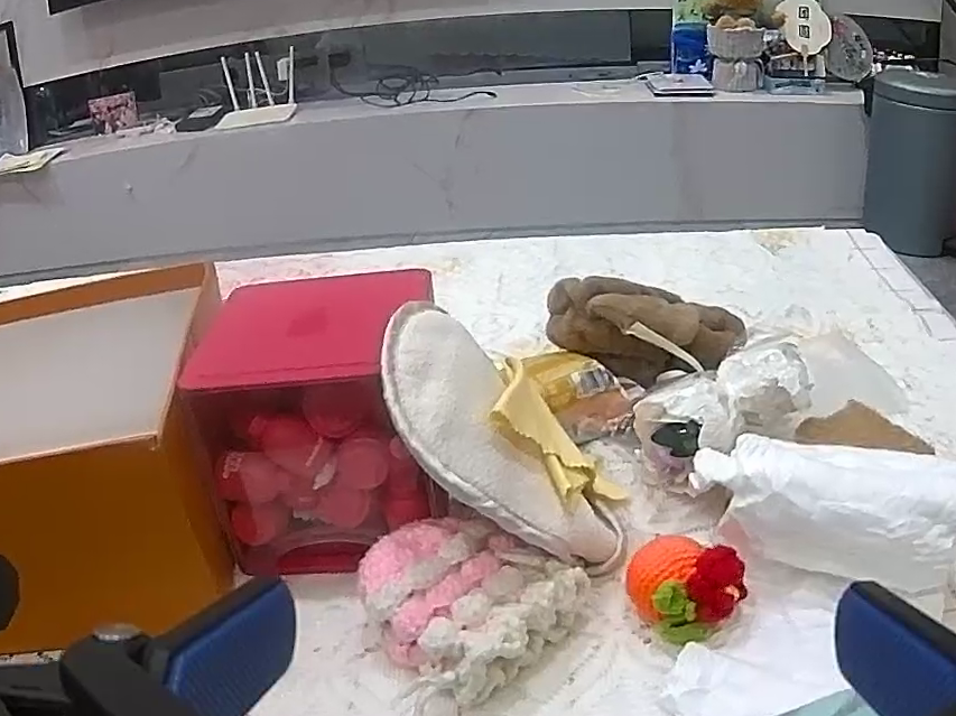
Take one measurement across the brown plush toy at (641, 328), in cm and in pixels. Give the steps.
Real size ≈ 5.7 cm
Opposite edges: (626, 377), (655, 288)
Size in the image = √((655 - 626)² + (377 - 288)²) = 94 px
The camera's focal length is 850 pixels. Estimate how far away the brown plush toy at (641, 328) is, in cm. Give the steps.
Distance = focal length × real size / size in the image = 850 × 5.7 / 94 = 51.5 cm
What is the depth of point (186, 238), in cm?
190.2
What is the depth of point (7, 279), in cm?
192.5
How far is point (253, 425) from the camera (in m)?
0.38
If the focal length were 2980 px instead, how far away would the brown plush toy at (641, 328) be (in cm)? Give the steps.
Distance = focal length × real size / size in the image = 2980 × 5.7 / 94 = 180.7 cm
